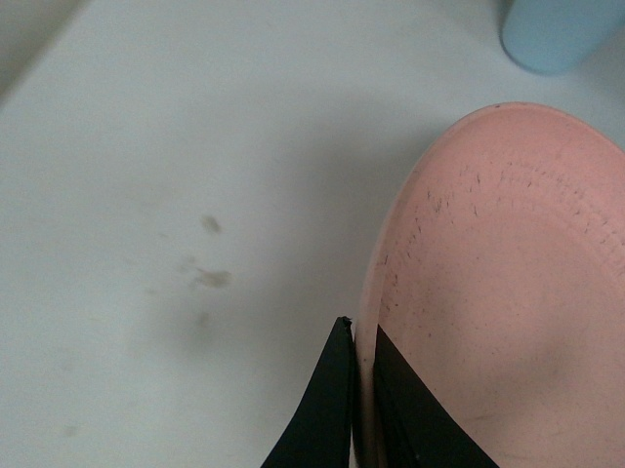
Input: Give me the depth of the pink plate near <508, 293>. I need it in m.
Output: 0.150 m
Input: Guess how far point <448, 223> is from the lens. I need it in m.
Output: 0.145 m
Input: Distance of point <155, 379> from camera < 0.3 m?
Output: yes
